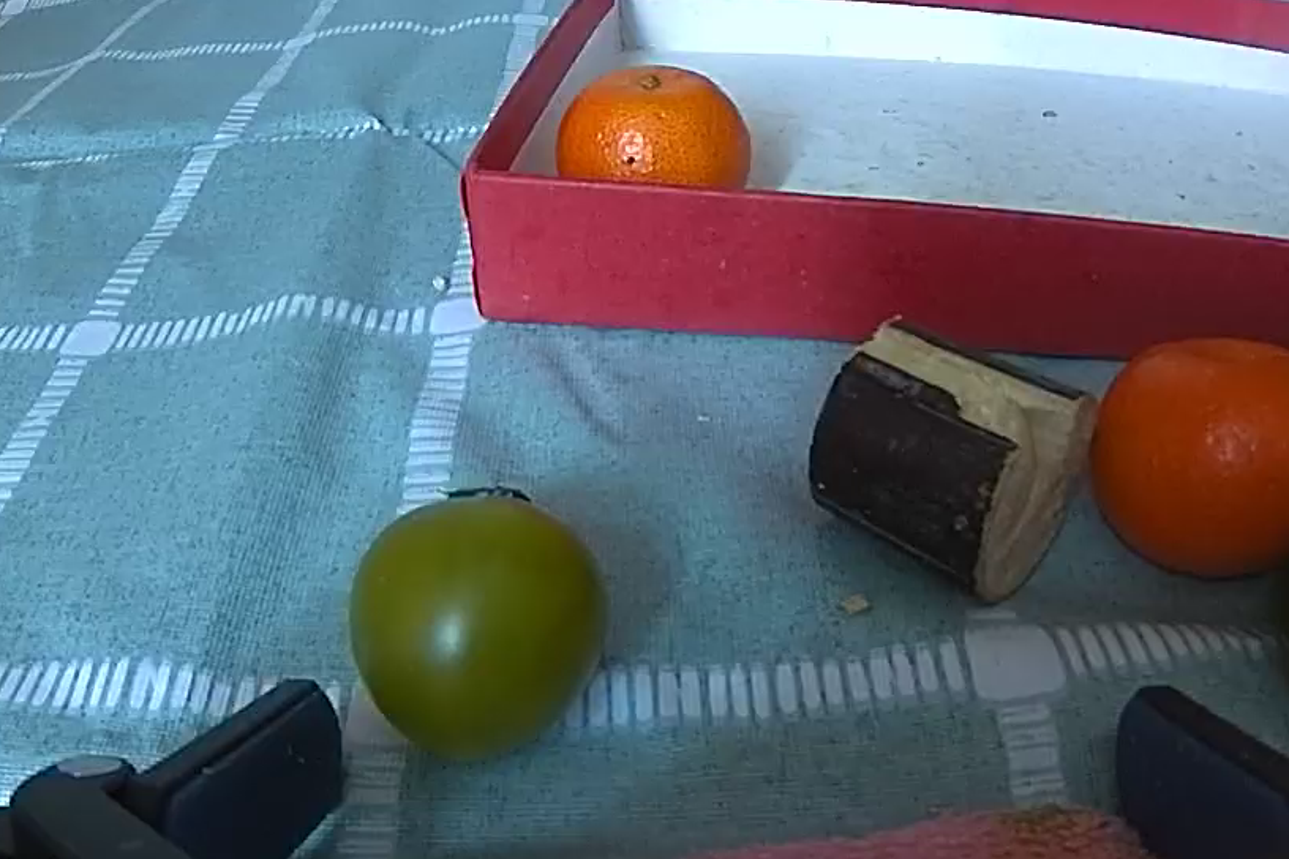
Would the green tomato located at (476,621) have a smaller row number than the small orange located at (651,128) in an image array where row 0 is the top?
No
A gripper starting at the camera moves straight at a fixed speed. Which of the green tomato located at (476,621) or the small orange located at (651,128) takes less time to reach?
The green tomato
